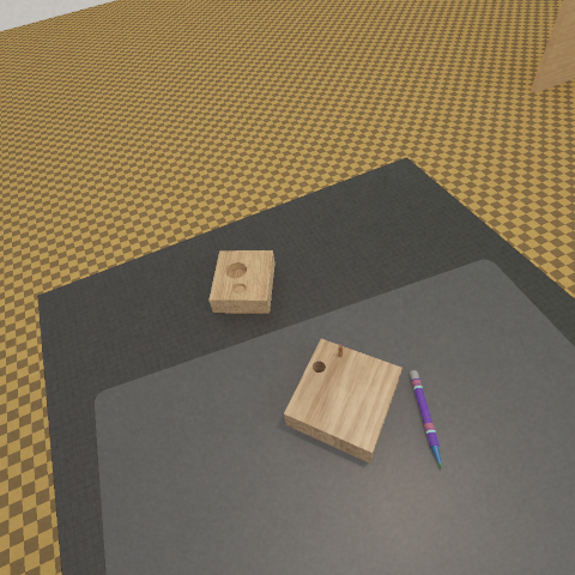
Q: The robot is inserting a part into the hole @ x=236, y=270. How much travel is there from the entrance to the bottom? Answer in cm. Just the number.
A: 1.7
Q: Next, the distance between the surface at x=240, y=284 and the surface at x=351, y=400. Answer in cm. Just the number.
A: 25.6
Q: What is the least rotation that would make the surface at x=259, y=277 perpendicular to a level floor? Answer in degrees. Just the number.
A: 90
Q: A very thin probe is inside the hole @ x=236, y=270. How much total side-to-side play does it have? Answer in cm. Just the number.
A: 3.5
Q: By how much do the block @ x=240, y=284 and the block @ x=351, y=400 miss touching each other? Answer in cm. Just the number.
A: 10.8
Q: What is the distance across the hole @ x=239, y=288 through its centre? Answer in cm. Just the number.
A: 2.2
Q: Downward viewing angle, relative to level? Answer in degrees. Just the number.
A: 51
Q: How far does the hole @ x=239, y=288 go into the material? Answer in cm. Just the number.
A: 0.8
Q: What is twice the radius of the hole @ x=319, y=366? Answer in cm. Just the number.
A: 1.7
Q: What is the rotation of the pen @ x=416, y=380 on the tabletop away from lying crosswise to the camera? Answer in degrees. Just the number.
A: 86
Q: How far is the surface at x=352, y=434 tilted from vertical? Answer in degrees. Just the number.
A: 90
